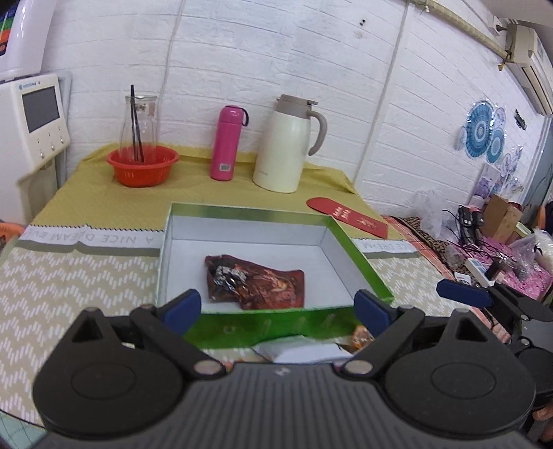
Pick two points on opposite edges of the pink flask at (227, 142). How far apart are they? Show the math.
True span ≈ 6.4 cm
Edges: (214, 139), (238, 146)
Apparent span = sqrt((238 - 214)^2 + (146 - 139)^2) = 25 px
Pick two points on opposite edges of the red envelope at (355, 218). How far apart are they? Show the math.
True span ≈ 23.0 cm
Edges: (309, 198), (387, 233)
Apparent span = sqrt((387 - 309)^2 + (233 - 198)^2) = 85 px
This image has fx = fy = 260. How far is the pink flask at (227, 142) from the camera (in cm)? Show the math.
Depth = focal length * true span / apparent span = 260 * 6.4 / 25 = 66.6 cm
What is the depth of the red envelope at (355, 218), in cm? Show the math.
Depth = focal length * true span / apparent span = 260 * 23.0 / 85 = 70.4 cm
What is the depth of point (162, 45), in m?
0.480
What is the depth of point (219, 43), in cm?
52.7
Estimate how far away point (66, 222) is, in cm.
34.4
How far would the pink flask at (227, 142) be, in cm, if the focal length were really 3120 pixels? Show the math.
Depth = focal length * true span / apparent span = 3120 * 6.4 / 25 = 798.7 cm
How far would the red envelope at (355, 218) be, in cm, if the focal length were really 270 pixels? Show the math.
Depth = focal length * true span / apparent span = 270 * 23.0 / 85 = 73.1 cm
